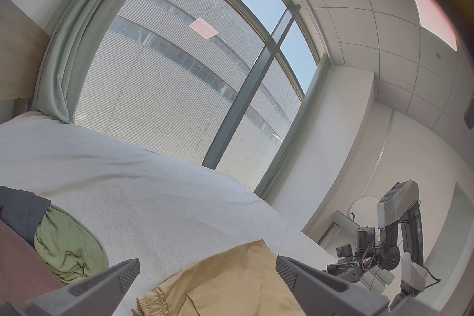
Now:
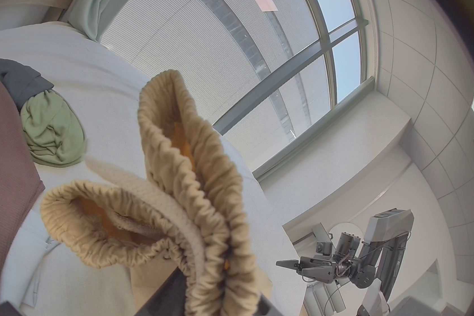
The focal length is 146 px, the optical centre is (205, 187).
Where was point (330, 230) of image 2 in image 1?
[349, 211]
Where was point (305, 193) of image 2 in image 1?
[312, 189]
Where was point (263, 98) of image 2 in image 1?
[240, 118]
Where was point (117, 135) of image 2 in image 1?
[126, 226]
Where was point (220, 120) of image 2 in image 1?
[208, 153]
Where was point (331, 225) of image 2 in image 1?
[349, 206]
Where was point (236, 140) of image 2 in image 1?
[229, 167]
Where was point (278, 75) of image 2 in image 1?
[244, 92]
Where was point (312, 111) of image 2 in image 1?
[285, 110]
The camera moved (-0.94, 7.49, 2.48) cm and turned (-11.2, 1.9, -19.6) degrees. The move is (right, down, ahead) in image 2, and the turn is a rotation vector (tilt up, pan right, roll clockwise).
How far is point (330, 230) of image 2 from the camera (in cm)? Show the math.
Match in image 1: (349, 211)
Lens distortion: too large to triangulate
Depth by eye ≈ 194.0 cm
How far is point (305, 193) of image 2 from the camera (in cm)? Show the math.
Match in image 1: (312, 189)
Lens distortion: too large to triangulate
Depth by eye ≈ 172.4 cm
